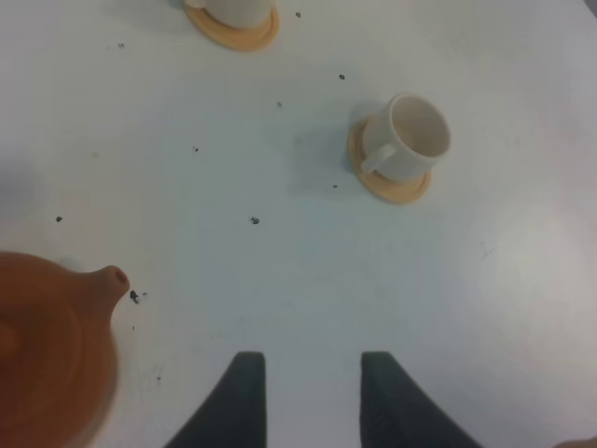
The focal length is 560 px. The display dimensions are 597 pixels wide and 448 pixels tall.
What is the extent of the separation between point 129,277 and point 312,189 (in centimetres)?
13.5

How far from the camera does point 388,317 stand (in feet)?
1.231

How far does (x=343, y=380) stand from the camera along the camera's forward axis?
346 mm

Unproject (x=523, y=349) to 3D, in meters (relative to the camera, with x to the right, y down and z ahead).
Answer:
(0.162, 0.090, 0.420)

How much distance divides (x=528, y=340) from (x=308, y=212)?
0.195 metres

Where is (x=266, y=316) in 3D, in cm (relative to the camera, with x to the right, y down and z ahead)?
(-2.2, 5.3, 33.8)

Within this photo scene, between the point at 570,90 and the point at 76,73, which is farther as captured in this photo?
the point at 570,90

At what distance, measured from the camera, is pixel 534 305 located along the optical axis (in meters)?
0.439

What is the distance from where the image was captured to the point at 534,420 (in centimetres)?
40.2

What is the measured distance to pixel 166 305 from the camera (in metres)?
0.315

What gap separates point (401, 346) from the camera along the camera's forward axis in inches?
14.66

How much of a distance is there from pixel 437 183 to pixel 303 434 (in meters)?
0.215

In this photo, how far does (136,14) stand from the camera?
369 millimetres

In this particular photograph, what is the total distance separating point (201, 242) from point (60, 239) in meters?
0.076

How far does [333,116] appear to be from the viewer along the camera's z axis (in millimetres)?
413

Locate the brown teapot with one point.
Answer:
(51, 350)
